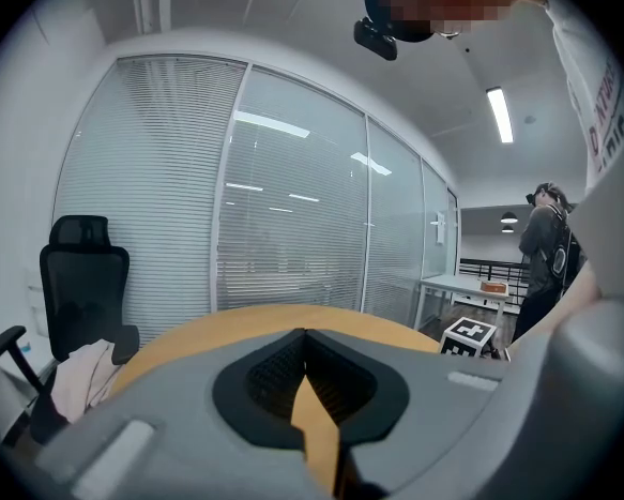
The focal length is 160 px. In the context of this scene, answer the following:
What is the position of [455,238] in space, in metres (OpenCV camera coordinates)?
(3.112, -0.259, 2.867)

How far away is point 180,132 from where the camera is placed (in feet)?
2.031

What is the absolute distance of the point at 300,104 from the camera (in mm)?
963

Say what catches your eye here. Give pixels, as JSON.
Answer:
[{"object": "person", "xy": [545, 246]}]

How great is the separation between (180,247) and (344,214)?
1077mm

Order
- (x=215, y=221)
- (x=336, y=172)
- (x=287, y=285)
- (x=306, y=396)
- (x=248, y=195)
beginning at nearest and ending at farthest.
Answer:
(x=306, y=396) → (x=215, y=221) → (x=248, y=195) → (x=287, y=285) → (x=336, y=172)

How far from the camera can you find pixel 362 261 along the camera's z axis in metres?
1.308

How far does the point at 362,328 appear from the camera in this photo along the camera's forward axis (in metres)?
0.640

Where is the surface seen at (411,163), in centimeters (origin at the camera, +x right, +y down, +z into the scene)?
(125.5, -108.6, 171.8)

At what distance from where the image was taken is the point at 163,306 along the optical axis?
2.087 feet

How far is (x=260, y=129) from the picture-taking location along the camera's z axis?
84.4 centimetres

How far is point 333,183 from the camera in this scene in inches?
44.49

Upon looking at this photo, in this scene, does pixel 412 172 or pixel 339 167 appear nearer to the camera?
pixel 339 167

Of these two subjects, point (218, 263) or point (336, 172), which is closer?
point (218, 263)

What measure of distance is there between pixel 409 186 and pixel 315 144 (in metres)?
1.278

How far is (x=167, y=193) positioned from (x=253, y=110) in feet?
2.390

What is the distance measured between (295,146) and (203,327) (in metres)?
1.139

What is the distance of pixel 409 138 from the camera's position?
68.71 inches
